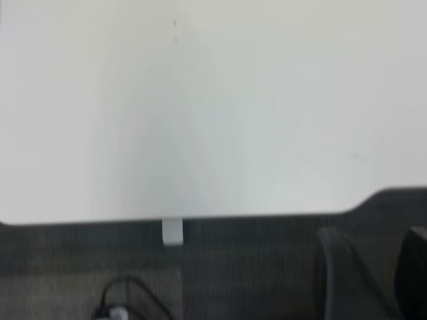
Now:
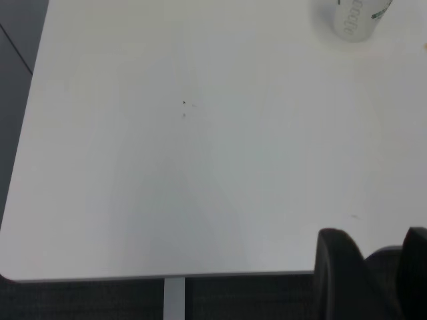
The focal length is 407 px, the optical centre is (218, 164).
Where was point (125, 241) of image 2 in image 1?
[119, 183]
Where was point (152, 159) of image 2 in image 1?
[142, 94]
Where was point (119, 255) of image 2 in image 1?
[113, 198]
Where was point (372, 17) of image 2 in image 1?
out of view
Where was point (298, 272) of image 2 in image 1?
[297, 213]
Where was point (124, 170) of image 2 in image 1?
[113, 106]
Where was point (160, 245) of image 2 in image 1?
[156, 187]
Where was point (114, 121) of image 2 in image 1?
[97, 48]
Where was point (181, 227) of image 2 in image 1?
[177, 168]
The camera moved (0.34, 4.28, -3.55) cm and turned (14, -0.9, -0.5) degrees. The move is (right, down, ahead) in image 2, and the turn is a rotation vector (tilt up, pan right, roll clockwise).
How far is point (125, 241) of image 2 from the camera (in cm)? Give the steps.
Same point in image 1: (119, 183)
Lens distortion: small
With the camera's turn undone = (119, 183) rotated by (-14, 0.9, 0.5) degrees = (121, 285)
Disparity in y = 285 − 241 = 44 px
Pixels from centre = 285 − 164 = 121 px
Depth = (focal length × move down − pixels from centre × move ahead) / disparity = (407 × 4.28 − 121 × (-3.55)) / 44 = (1741.96 − (-429.55)) / 44 = 2171.51 / 44 = 49.4 cm
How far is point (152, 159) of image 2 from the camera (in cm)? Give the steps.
Same point in image 1: (142, 94)
Lens distortion: small
With the camera's turn undone = (142, 94) rotated by (-14, 0.9, 0.5) degrees = (150, 194)
Disparity in y = 194 − 159 = 35 px
Pixels from centre = 194 − 164 = 30 px
Depth = (focal length × move down − pixels from centre × move ahead) / disparity = (407 × 4.28 − 30 × (-3.55)) / 35 = (1741.96 − (-106.5)) / 35 = 1848.46 / 35 = 52.8 cm
